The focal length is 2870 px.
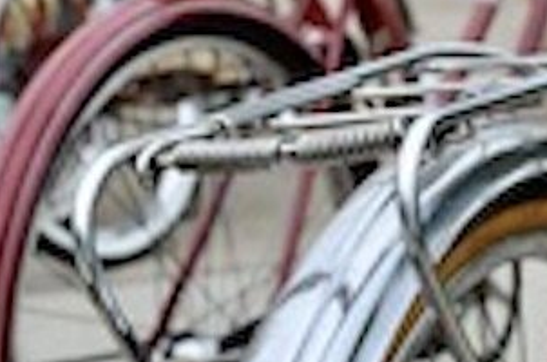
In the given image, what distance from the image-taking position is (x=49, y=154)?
3.67 m

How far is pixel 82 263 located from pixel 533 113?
373 millimetres

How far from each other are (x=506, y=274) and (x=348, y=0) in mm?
2399

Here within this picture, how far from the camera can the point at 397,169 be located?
1.94m

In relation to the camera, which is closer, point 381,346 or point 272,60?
point 381,346

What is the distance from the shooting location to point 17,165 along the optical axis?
11.9 ft

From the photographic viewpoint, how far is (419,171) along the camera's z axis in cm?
197

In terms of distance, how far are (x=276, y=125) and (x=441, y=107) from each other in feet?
0.54

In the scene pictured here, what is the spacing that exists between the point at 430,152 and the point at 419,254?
0.18 metres

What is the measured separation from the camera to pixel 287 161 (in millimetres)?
2067

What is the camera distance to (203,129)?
7.07 feet

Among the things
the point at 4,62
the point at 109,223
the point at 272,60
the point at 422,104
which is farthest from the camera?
the point at 4,62

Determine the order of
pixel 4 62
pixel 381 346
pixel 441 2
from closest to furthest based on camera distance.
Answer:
pixel 381 346 → pixel 4 62 → pixel 441 2

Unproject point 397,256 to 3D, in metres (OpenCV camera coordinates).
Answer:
(0.09, 0.05, 2.00)

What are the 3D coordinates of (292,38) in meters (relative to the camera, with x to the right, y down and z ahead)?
(0.03, -0.21, 4.31)

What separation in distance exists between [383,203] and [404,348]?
0.13 m

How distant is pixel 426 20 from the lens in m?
11.1

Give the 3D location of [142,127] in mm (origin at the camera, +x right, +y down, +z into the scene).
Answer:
(-176, -72, 3853)

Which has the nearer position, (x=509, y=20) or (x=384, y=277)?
(x=384, y=277)

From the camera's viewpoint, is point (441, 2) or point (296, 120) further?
point (441, 2)

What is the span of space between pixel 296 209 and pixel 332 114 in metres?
1.95

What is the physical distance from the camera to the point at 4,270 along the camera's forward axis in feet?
11.5

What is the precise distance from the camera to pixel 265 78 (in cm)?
433
